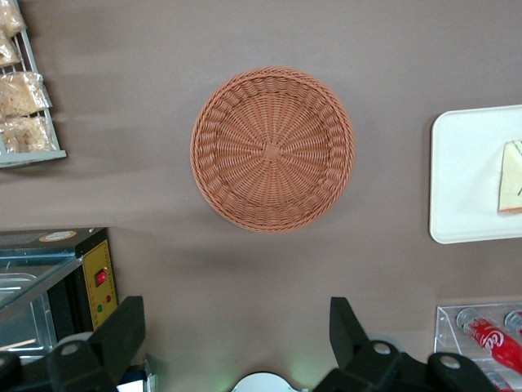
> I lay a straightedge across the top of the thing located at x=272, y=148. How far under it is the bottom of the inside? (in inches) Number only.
2
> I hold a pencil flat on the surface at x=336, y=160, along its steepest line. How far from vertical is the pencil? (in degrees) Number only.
31
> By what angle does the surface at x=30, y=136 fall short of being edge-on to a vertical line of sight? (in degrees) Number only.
78
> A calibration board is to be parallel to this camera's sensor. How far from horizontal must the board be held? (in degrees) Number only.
11
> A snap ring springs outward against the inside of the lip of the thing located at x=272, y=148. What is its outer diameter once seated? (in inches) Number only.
11
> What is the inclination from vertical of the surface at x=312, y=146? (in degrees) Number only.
89
